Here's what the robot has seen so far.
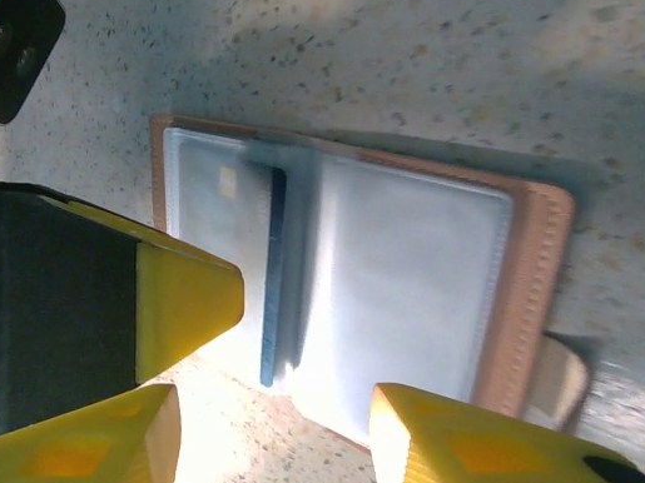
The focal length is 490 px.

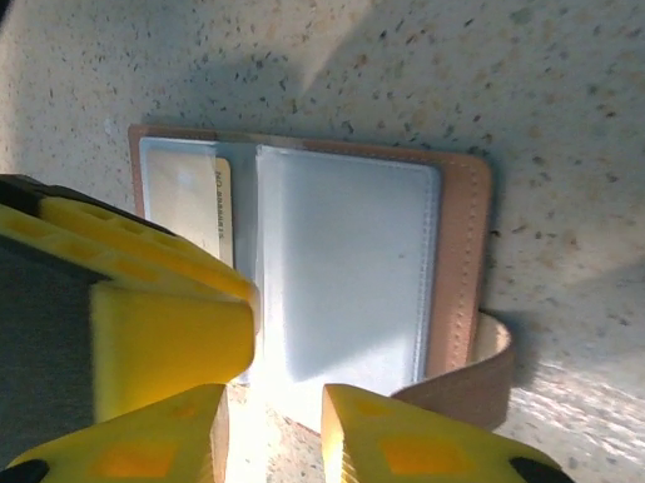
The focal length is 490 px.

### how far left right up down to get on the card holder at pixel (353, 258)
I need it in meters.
Right by 0.023 metres / up by 0.001 metres

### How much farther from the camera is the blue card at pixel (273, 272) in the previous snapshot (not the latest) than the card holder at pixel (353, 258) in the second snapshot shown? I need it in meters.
0.027 metres

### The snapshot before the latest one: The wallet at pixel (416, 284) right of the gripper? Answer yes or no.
Yes

